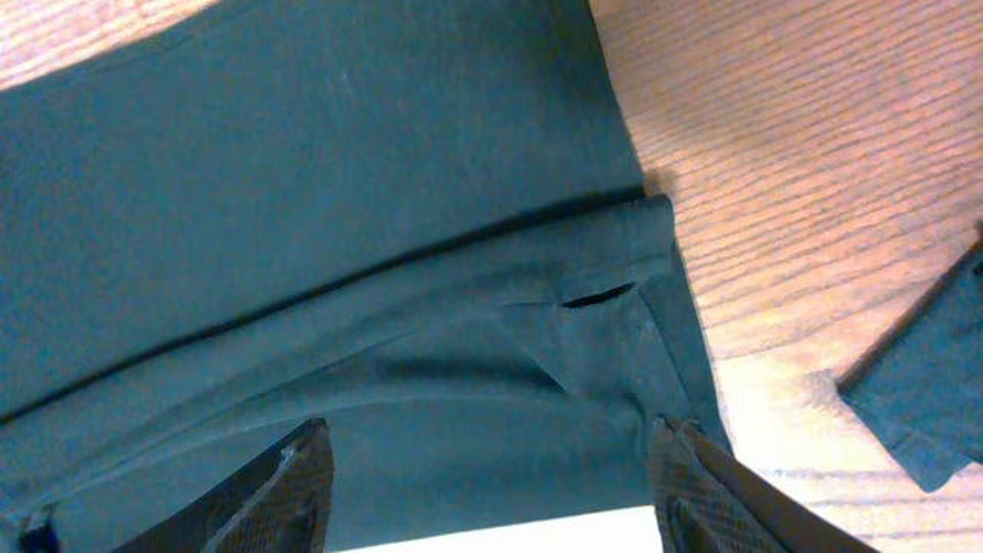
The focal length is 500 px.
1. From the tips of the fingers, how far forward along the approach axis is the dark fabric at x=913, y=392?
10.0 cm
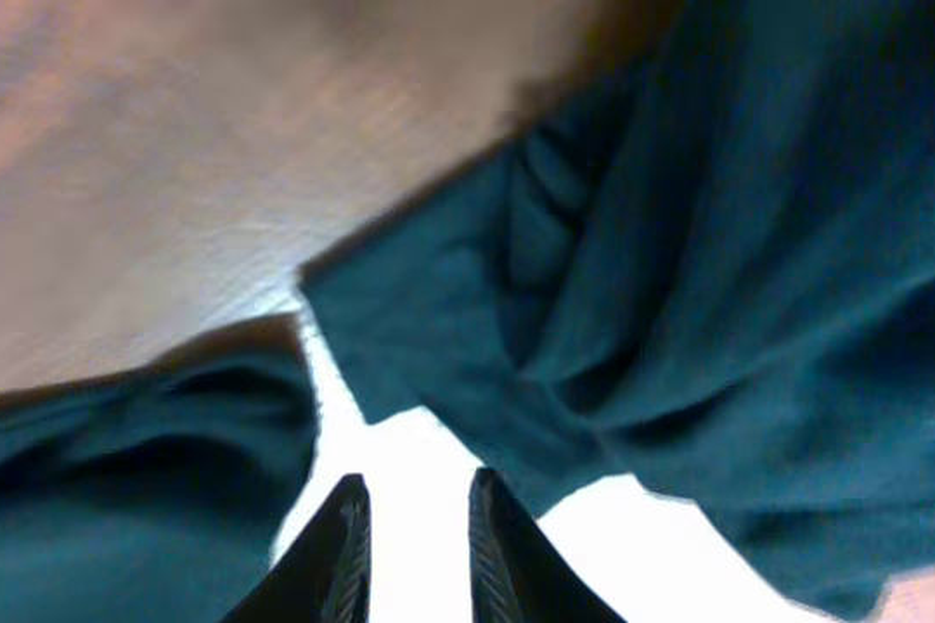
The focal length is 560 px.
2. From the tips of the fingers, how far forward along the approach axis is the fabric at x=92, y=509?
7.6 cm
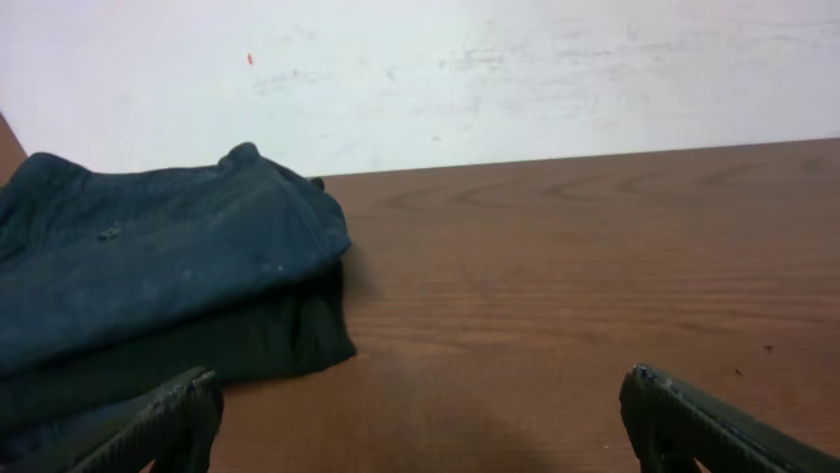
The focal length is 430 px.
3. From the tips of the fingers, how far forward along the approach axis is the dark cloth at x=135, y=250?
17.3 cm
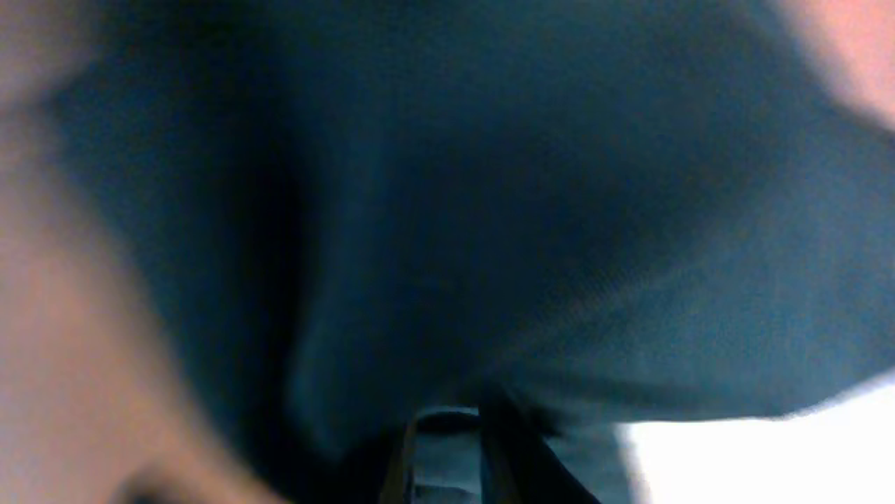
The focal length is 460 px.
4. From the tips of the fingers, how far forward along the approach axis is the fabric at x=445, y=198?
5.2 cm
